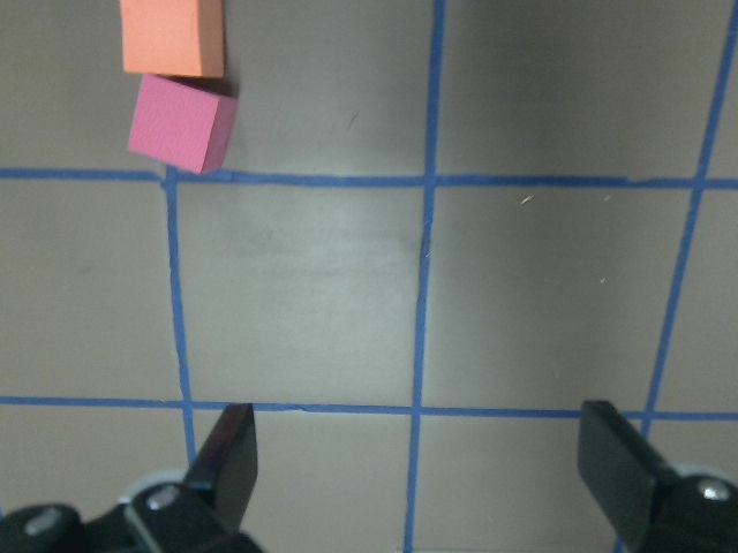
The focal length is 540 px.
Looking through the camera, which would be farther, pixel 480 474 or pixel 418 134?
pixel 480 474

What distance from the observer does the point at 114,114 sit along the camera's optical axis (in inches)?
18.44

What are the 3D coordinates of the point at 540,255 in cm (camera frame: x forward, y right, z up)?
(50.2, 15.0, 1.8)

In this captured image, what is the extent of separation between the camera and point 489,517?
1.974ft

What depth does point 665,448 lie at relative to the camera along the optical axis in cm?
56.7

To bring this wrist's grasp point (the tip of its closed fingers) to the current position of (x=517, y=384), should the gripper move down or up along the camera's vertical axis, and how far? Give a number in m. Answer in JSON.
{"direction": "down", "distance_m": 0.072}

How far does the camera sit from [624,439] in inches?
4.62

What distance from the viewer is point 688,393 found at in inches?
21.48

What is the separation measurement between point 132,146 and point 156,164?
0.220 ft

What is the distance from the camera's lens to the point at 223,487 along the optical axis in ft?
0.373

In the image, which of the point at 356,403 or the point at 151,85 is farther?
the point at 356,403

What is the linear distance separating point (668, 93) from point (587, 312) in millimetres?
205

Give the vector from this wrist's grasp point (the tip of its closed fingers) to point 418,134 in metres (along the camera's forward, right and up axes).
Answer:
(0.310, 0.023, 0.161)

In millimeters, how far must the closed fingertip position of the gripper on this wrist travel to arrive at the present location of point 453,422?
425

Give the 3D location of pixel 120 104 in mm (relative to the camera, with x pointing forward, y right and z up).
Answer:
(465, -223, 148)

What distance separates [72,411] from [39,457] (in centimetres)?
7.6

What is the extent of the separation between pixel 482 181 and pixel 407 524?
39.1 centimetres

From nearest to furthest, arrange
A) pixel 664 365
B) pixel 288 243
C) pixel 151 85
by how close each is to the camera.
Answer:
pixel 151 85
pixel 288 243
pixel 664 365

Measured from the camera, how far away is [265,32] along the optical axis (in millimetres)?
444

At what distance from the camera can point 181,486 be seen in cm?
10.2

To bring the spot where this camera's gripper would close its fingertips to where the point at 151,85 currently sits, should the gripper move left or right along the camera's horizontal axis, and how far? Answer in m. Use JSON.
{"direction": "left", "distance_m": 0.181}

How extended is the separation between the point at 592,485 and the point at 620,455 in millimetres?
22

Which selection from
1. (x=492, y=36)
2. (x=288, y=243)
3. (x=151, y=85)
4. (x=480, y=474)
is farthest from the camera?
(x=480, y=474)

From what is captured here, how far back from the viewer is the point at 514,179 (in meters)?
0.480

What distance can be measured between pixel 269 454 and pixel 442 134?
0.377 m

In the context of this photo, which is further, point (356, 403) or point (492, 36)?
point (356, 403)

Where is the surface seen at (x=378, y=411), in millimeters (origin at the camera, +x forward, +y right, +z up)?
(561, 0, -143)
